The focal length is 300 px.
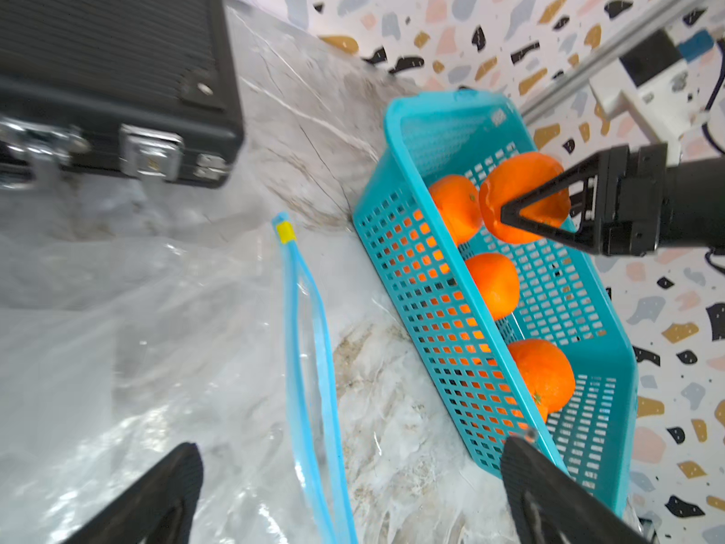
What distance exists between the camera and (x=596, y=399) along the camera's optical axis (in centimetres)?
34.1

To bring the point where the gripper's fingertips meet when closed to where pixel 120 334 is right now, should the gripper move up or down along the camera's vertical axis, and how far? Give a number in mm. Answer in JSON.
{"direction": "up", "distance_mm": 21}

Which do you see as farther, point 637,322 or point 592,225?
point 637,322

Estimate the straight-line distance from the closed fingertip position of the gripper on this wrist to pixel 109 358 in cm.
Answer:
15.1

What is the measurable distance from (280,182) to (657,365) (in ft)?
2.115

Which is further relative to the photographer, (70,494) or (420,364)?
(420,364)

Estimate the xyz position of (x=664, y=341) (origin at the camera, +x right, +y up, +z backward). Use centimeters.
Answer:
(48.7, -10.5, -50.8)

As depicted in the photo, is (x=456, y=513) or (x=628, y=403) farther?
(x=628, y=403)

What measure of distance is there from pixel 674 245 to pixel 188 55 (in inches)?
12.74

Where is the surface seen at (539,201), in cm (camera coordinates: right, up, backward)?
(13.9, 5.2, -24.7)

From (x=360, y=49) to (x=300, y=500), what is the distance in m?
0.470

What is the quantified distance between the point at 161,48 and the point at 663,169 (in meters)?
0.300

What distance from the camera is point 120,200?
18.5cm

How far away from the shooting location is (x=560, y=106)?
596 mm

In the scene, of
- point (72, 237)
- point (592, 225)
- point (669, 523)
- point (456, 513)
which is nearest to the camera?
point (72, 237)

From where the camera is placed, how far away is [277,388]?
21.0 centimetres

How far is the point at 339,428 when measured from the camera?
0.742ft

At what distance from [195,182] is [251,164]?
0.060 m

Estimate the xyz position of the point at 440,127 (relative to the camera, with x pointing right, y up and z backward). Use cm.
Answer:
(7.0, 12.2, -28.4)

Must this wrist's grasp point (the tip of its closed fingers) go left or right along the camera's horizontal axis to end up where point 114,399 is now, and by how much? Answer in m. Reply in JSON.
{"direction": "left", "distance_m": 0.130}

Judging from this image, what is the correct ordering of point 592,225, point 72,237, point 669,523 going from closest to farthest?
point 72,237 < point 592,225 < point 669,523

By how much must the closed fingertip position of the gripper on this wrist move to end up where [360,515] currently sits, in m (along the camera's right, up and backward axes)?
(0.001, -0.115, -0.127)

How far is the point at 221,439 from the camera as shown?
18.1 centimetres

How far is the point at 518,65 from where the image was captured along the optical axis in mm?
520

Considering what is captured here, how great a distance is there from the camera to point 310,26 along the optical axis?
14.50 inches

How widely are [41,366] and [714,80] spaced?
0.784m

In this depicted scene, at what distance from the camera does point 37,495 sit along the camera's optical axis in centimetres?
13.1
